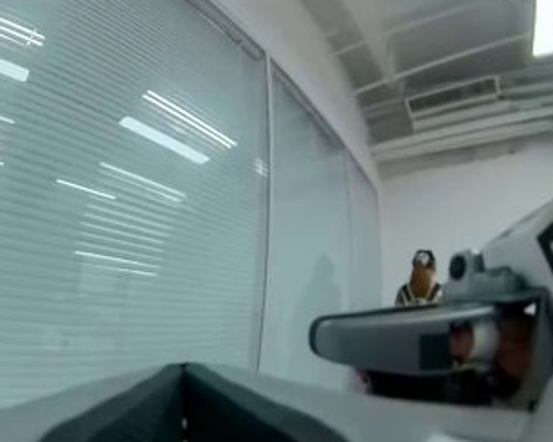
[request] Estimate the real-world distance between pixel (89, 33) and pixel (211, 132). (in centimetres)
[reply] 47.6
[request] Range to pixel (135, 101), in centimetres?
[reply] 62.1
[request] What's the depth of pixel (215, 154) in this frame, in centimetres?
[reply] 86.3
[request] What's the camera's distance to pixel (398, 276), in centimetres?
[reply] 275.7
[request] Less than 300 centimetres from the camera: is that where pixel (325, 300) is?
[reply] yes
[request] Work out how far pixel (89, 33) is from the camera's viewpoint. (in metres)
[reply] 0.511
